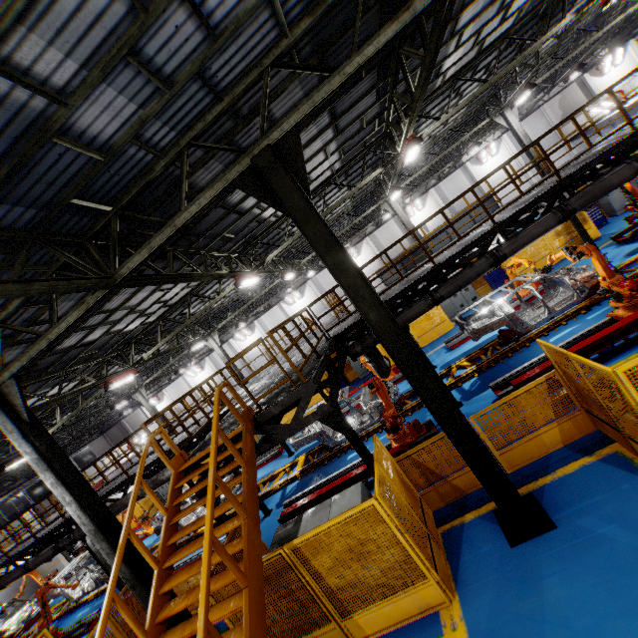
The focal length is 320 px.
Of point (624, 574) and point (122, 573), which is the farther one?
point (122, 573)

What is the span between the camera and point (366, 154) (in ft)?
43.0

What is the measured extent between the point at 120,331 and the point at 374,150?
12246 millimetres

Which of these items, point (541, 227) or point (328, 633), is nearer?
point (328, 633)

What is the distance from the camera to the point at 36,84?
3.50 m

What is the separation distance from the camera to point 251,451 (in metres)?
6.32

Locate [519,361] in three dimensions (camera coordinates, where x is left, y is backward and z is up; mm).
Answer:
(-6548, -10398, -1381)

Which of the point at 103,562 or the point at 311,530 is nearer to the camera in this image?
the point at 311,530

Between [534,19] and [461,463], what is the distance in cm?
1552

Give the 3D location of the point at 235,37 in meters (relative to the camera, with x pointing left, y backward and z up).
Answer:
(1.19, -4.57, 4.04)

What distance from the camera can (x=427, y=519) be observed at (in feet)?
22.0

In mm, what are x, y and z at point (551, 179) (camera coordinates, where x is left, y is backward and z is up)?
(-7434, -10188, 4441)

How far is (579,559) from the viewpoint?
15.7 feet

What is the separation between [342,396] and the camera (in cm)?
1378

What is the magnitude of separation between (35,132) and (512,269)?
14399 millimetres

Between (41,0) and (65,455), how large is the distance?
8.23 m

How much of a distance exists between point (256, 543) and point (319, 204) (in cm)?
1385

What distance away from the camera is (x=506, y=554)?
5488mm

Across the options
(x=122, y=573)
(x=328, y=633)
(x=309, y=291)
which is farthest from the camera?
(x=309, y=291)

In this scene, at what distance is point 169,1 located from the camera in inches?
140

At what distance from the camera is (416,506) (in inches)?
262

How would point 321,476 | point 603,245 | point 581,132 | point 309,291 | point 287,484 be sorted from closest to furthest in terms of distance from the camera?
point 581,132, point 321,476, point 287,484, point 603,245, point 309,291

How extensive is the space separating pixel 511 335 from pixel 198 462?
10.7 m
